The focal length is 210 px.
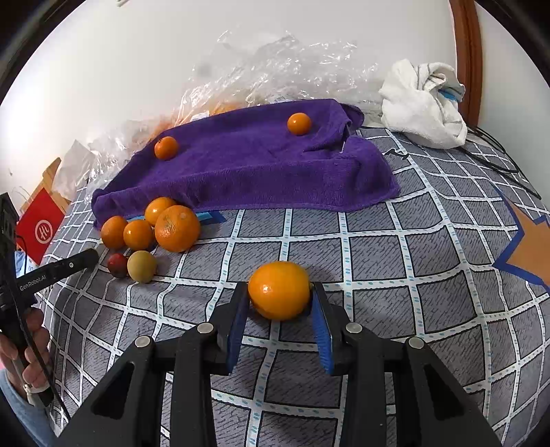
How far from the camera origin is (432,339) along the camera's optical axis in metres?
0.084

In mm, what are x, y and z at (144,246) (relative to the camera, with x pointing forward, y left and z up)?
(173, 129, -12)

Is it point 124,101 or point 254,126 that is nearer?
point 254,126

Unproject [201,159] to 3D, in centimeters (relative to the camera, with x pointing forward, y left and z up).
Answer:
(27.1, 10.8, 10.4)

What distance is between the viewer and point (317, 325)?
0.297 ft

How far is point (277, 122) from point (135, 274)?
283 mm

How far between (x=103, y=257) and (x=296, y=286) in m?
0.230

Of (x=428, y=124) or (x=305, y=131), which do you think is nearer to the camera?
(x=428, y=124)

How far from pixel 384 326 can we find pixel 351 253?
5.4 centimetres

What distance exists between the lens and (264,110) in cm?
29.9

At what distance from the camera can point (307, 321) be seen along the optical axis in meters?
0.113

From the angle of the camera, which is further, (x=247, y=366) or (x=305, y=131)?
(x=305, y=131)

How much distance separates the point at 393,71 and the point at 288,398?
1.340 ft

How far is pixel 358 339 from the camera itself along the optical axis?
0.219 ft

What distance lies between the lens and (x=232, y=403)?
3.26 inches

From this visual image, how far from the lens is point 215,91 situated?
0.372m

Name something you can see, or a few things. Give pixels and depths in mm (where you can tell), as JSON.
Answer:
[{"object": "white cloth", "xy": [422, 103], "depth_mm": 175}, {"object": "red box", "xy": [39, 229]}, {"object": "orange", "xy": [279, 290], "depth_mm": 100}, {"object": "purple towel", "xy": [247, 162]}]

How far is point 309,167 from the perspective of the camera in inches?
6.07
